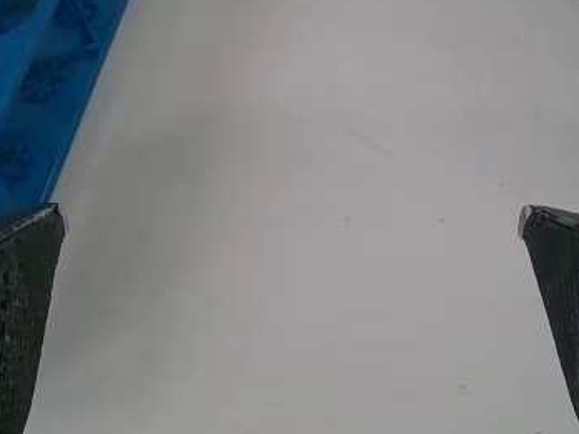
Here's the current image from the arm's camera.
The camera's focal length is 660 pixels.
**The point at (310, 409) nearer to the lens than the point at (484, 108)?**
yes

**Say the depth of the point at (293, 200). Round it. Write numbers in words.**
twenty-one centimetres

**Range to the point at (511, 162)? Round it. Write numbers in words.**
twenty-one centimetres

